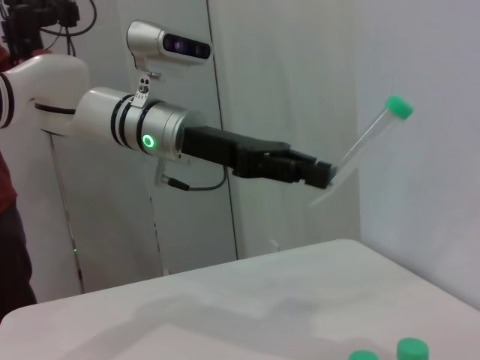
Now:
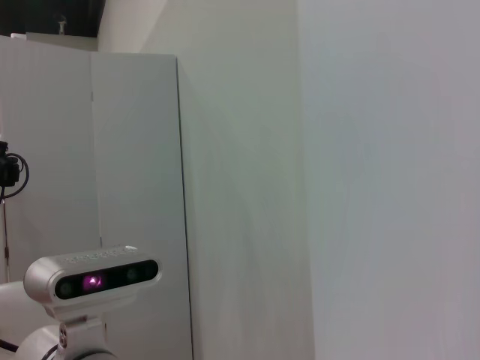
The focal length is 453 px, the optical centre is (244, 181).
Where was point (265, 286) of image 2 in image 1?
[303, 141]
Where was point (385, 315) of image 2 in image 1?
[434, 142]
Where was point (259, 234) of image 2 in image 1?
[297, 90]
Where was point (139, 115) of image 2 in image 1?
out of view
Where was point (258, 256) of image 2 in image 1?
[296, 113]
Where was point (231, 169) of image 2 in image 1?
[265, 25]
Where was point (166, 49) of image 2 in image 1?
out of view
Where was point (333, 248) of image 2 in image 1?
[381, 84]
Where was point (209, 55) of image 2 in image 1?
out of view
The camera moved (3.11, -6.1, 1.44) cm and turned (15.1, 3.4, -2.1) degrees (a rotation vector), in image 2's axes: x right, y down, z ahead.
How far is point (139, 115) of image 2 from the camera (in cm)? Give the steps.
In image 1: out of view, so can't triangulate
Depth by eye ≈ 206.0 cm
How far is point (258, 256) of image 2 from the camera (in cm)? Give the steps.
In image 1: (296, 113)
Lens distortion: small
With the camera's turn undone = (296, 113) rotated by (-15.1, -3.4, 2.1) degrees = (269, 235)
Shift in y = 235 − 256 = -21 px
Pixels from centre = 235 − 181 = 54 px
Depth = (focal length × move down − pixels from centre × move ahead) / shift = (453 × (-6.1) − 54 × 1.44) / (-21) = (-2763.3 − 77.76) / (-21) = -2841.06 / (-21) = 135.3 cm
